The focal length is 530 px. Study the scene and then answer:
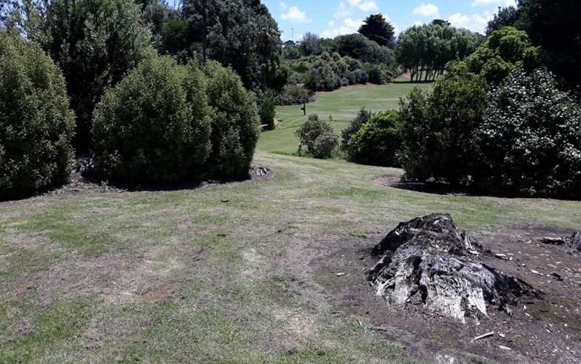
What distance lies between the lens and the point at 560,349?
465 cm

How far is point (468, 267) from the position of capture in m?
5.57

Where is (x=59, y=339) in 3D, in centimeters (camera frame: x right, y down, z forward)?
(-206, 140, 472)

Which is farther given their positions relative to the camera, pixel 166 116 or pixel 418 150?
pixel 418 150

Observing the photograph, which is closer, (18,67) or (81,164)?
(18,67)

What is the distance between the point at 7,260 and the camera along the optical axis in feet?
22.4

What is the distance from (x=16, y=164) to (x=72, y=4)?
533cm

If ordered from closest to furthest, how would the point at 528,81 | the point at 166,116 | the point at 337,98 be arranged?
the point at 166,116 < the point at 528,81 < the point at 337,98

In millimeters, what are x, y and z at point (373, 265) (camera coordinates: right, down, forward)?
(1032, 1032, 6608)

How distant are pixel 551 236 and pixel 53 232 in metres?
7.70

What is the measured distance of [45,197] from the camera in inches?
430

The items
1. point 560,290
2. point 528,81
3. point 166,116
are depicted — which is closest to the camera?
point 560,290

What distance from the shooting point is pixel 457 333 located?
487cm

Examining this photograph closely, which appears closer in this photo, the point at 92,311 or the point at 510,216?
the point at 92,311

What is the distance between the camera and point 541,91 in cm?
1427

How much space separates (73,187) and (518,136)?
10.9m

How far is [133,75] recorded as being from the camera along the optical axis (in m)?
12.4

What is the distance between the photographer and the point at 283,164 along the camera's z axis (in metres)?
17.8

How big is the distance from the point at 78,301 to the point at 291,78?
66.3 m

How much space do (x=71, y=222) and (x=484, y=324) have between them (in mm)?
6643

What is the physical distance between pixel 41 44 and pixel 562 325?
13332 mm

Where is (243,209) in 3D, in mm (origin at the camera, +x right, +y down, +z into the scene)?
(-897, 526, 10161)

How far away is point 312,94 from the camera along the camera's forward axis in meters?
71.2
